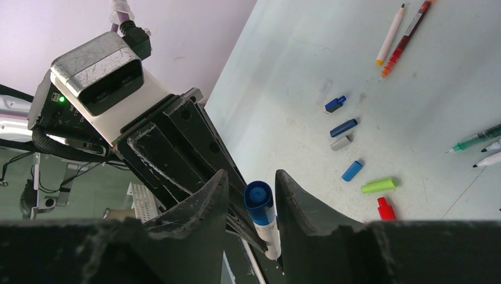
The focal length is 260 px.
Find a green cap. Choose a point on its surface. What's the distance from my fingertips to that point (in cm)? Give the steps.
Where the fingertips would meet: at (251, 173), depth ≈ 14.9 cm
Green cap: at (383, 184), depth ≈ 30.6 cm
Forward = object depth − fingertip depth = 30.6 − 14.9 = 15.7 cm
Right of the fingertips ≈ 15.9 cm
Down from the fingertips ≈ 3.4 cm
Total distance = √(forward² + right² + down²) = √(15.7² + 15.9² + 3.4²) = 22.6 cm
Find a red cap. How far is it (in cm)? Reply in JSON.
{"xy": [387, 213], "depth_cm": 29.4}
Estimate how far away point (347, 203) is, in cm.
34.9
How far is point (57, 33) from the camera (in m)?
0.650
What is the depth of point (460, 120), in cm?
26.8
